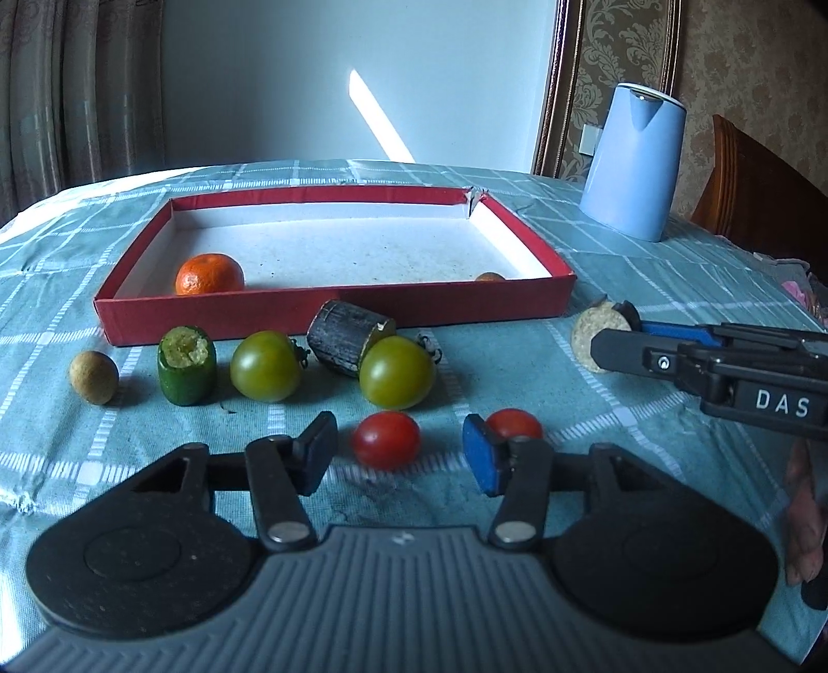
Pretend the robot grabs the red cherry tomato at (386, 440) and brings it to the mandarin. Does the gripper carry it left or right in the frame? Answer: left
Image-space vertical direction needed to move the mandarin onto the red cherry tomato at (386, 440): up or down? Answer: down
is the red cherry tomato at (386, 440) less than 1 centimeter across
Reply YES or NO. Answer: NO
